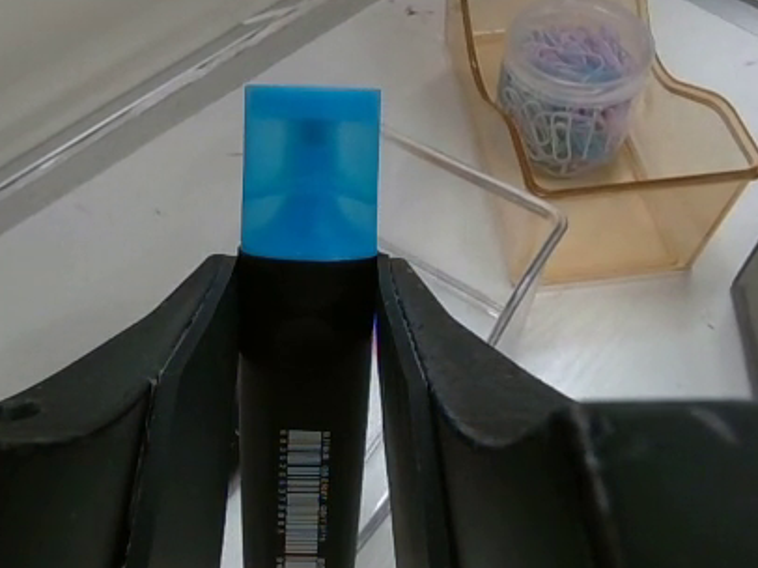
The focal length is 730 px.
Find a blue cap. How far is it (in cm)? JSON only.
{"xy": [310, 182], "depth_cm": 13.5}
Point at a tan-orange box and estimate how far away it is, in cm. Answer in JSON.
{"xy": [613, 234], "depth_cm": 26.0}
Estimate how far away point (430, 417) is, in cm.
7.2
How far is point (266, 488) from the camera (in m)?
0.143
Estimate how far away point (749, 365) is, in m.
0.260
